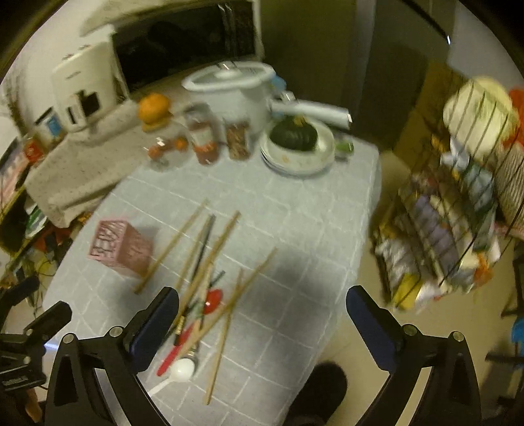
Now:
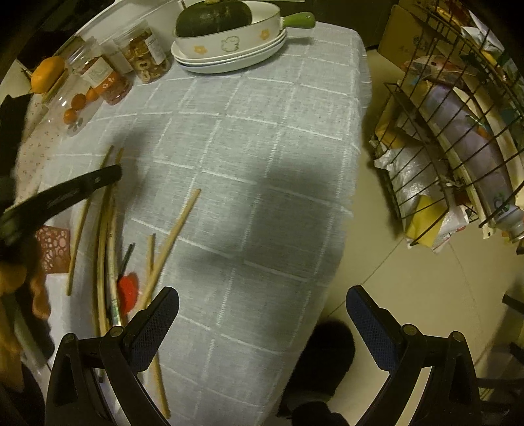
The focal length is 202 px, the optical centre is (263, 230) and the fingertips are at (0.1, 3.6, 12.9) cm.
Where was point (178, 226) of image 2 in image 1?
[260, 267]
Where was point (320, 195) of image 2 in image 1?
[342, 263]
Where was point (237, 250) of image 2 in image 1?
[295, 286]
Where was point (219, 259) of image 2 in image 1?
[283, 289]
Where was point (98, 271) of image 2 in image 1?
[184, 282]
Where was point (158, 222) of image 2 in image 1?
[246, 262]
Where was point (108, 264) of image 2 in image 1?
[203, 279]
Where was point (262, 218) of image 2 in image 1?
[310, 271]
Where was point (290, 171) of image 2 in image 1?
[327, 248]
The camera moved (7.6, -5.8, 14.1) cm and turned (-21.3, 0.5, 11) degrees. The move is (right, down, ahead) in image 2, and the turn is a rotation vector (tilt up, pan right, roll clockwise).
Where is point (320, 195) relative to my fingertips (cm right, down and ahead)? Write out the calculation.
Match in image 1: (342, 263)
Lens distortion: too large to triangulate
Depth by eye ~ 17.6 cm
Right of the camera ~ 5.2 cm
Down from the camera ~ -3.1 cm
Offset = (right, down, depth) - fingertips = (5.2, -3.1, 17.6) - (0.1, 3.6, 12.9) = (5.1, -6.7, 4.7) cm
Between the fingers? no
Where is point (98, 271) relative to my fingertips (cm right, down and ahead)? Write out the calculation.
Match in image 1: (184, 282)
Lens distortion: too large to triangulate
Depth by eye ~ 17.6 cm
Right of the camera ~ -19.5 cm
Down from the camera ~ 4.9 cm
Offset = (right, down, depth) - fingertips = (-19.5, 4.9, 17.6) - (0.1, 3.6, 12.9) = (-19.6, 1.3, 4.7) cm
Between the fingers? no
